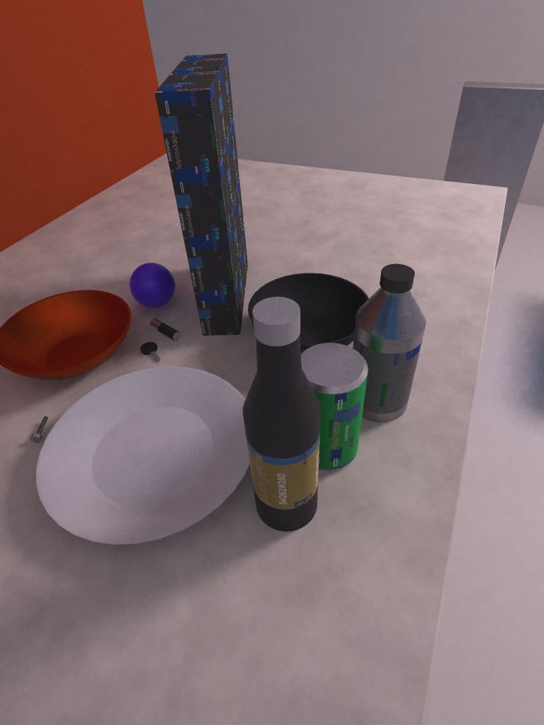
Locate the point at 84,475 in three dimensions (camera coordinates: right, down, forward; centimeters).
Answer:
(-19.4, 11.7, 46.8)

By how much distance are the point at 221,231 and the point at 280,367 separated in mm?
286

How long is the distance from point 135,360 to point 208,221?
0.21 meters

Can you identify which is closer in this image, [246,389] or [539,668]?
[246,389]

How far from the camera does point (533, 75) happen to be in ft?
7.78

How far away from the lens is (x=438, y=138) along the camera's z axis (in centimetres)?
278.1

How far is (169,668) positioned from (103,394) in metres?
0.30

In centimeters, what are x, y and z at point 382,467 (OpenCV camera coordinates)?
(11.3, 10.8, 46.5)

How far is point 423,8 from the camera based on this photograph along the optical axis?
2.43 meters

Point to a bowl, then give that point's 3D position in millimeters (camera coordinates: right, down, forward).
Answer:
(64, 334), at (-296, -40, 647)

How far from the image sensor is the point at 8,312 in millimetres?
704

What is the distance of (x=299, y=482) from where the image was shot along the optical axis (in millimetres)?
368

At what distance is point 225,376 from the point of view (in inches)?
22.64

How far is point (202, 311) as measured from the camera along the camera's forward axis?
60.8 centimetres

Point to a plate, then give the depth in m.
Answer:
(144,455), 0.486 m

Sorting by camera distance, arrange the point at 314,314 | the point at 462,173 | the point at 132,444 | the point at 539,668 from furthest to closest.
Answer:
the point at 462,173 > the point at 539,668 > the point at 314,314 > the point at 132,444

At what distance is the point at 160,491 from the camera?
0.45m

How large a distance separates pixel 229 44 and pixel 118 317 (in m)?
3.23

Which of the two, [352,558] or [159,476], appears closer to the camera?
[352,558]
